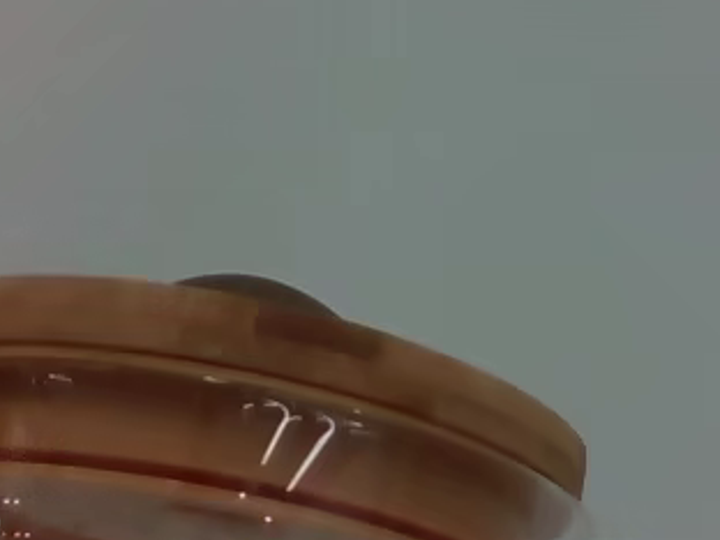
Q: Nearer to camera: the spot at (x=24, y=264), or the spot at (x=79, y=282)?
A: the spot at (x=79, y=282)
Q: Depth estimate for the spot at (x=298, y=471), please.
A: The depth is 24.9 cm.
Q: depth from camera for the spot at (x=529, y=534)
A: Estimated at 28.7 cm.
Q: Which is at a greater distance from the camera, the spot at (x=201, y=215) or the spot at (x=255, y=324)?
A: The spot at (x=201, y=215) lies farther out.
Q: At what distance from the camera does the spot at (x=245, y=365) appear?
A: I'd say 24.0 cm.
